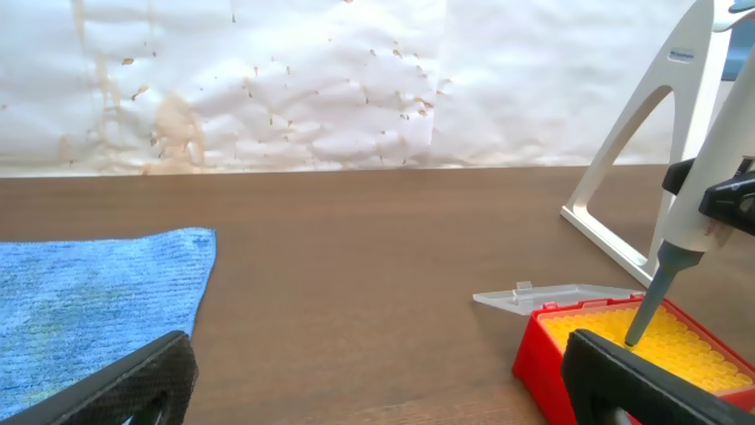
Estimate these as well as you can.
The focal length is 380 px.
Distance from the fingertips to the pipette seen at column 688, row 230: 0.21 m.
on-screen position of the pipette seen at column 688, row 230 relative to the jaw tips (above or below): Above.
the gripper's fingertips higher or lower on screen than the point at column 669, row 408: Higher.
